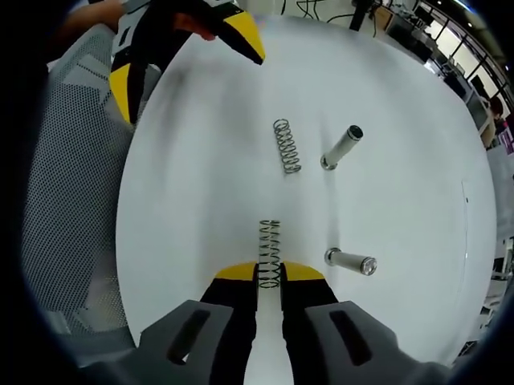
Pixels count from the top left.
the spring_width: 1.7 centimetres
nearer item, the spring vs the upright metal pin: the upright metal pin
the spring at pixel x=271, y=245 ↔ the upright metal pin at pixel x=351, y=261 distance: 6.6 centimetres
